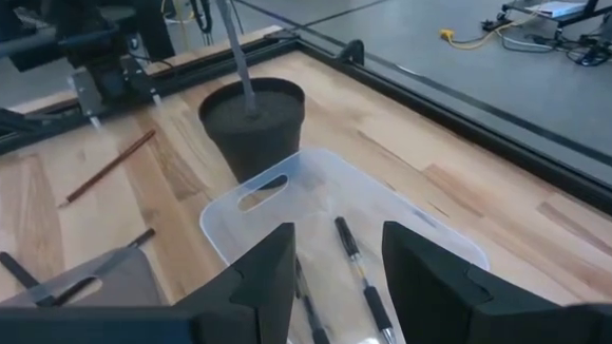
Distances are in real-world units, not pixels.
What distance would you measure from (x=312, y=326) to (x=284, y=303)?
21.9 centimetres

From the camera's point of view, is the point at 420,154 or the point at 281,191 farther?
the point at 420,154

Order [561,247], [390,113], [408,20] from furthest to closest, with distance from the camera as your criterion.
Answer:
[408,20] > [390,113] > [561,247]

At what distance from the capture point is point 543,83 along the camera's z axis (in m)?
2.154

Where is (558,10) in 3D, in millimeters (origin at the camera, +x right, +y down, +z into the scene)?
(1956, -1255, 2634)

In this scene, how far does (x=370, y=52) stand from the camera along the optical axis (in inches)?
107.53

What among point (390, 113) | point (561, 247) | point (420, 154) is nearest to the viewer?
point (561, 247)

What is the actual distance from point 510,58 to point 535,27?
60.3 cm

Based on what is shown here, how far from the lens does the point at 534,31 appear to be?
8.874ft

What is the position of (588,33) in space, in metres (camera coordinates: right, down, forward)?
(2.105, -1.036, 2.537)

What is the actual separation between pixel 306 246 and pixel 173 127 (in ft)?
1.071

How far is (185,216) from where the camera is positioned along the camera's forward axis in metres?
0.396

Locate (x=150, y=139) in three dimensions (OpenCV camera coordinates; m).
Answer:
(-0.240, -0.049, 0.525)

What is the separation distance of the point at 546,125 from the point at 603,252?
188.3 cm

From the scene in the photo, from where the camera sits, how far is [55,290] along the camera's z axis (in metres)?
0.247

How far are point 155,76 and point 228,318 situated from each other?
2.287 feet

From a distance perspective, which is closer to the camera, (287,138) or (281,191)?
(281,191)

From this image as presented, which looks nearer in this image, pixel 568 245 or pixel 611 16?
pixel 568 245

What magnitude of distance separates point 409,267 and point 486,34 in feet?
10.707

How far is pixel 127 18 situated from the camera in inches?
34.68

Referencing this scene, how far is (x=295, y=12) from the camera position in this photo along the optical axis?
3532 millimetres

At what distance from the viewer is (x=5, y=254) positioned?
1.218 feet

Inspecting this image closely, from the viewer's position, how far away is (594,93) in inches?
79.69
